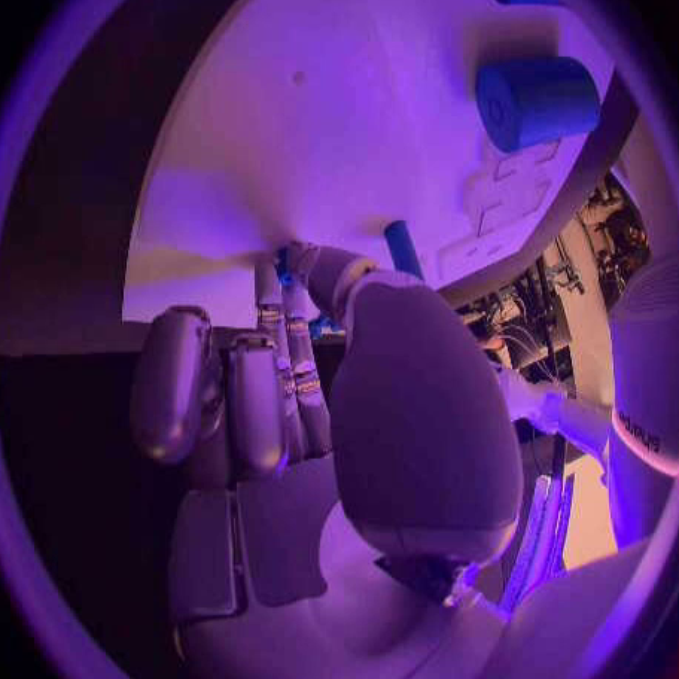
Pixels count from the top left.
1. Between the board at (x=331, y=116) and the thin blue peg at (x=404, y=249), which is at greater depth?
The thin blue peg is further away.
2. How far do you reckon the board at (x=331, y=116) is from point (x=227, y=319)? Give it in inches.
It's about 6.8 inches.
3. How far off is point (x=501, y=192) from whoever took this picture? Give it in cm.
It's about 9.9 centimeters away.
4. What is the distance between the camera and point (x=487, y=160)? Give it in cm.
About 8.5 centimeters.
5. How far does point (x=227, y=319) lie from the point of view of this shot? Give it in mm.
182 millimeters from the camera.
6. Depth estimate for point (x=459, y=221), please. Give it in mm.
Looks like 147 millimeters.
